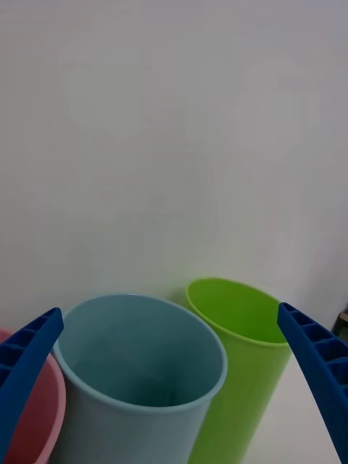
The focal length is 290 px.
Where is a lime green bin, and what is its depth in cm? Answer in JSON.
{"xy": [246, 354], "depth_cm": 32.2}
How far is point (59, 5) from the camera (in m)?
0.222
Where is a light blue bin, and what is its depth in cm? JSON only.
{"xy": [138, 413], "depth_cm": 20.0}
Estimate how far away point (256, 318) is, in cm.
45.7
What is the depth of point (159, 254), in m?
0.384
